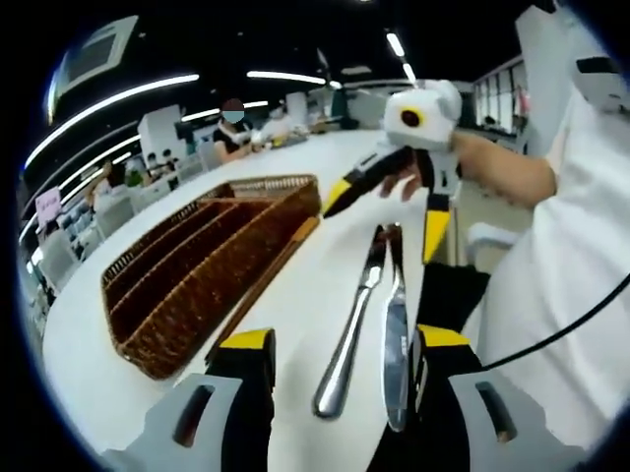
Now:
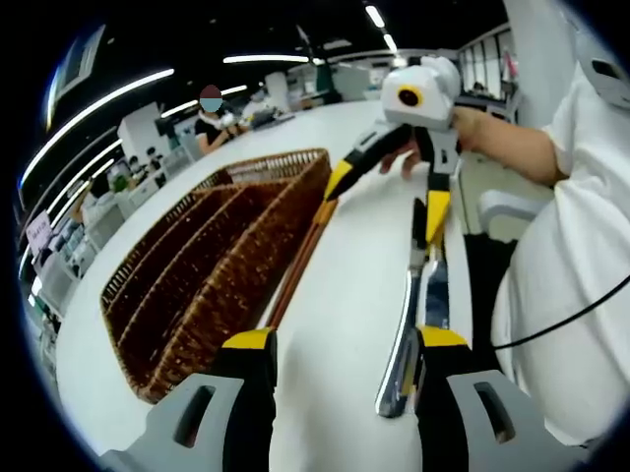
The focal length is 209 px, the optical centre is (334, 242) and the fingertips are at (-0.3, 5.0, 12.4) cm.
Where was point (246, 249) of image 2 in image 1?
[226, 253]
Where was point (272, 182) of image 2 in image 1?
[262, 201]
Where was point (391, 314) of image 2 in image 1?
[334, 325]
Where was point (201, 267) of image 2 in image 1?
[190, 264]
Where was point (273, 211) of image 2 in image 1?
[252, 226]
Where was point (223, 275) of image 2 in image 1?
[203, 270]
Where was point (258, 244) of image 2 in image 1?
[236, 250]
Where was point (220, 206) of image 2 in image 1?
[215, 215]
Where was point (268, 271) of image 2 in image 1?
[243, 275]
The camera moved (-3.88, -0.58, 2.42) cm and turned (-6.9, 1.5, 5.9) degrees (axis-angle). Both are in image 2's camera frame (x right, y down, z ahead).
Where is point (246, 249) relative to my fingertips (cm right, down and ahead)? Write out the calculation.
Same point in image 1: (226, 253)
Lens distortion: too large to triangulate
Depth by eye ~ 15.1 cm
Right of the camera ~ -6.8 cm
Down from the camera ~ 0.5 cm
From the fingertips = (right, down, depth) - fingertips = (-6.8, 0.5, 15.1) - (-0.3, 5.0, 12.4) = (-6.5, -4.5, 2.7) cm
If I closed now, would that point be between the fingertips? no
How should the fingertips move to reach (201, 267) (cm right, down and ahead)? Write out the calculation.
Same point in image 1: (190, 264)
Lens distortion: too large to triangulate
Depth by eye ~ 19.0 cm
Right of the camera ~ -14.4 cm
Down from the camera ~ 2.8 cm
From the fingertips = (right, down, depth) - fingertips = (-14.4, 2.8, 19.0) - (-0.3, 5.0, 12.4) = (-14.1, -2.2, 6.6) cm
If I closed now, would that point be between the fingertips? no
